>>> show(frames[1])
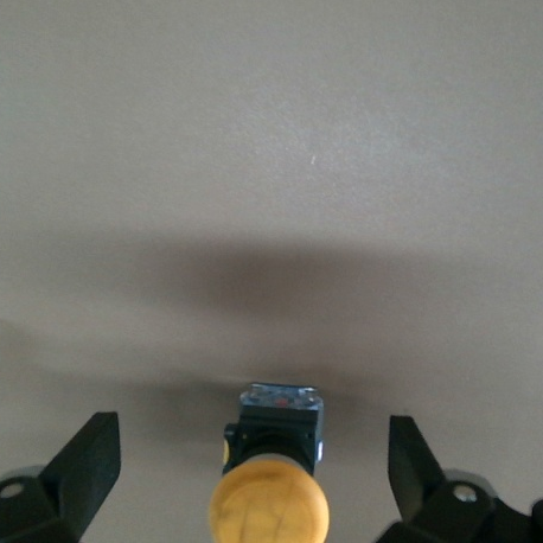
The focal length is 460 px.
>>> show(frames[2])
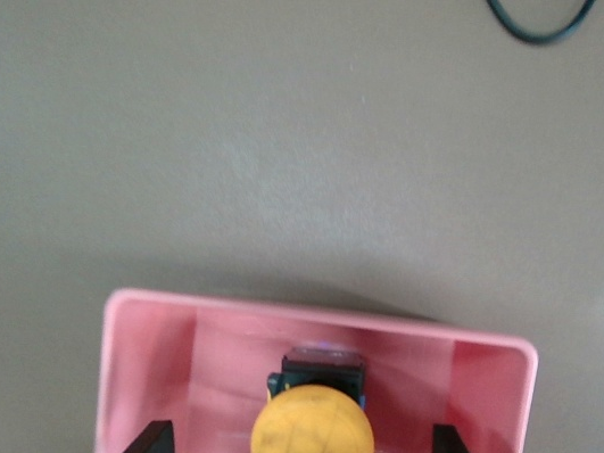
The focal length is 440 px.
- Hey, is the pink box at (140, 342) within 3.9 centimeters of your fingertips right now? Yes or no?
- No.
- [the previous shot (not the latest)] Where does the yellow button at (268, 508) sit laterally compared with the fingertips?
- 0.4 centimeters to the right.
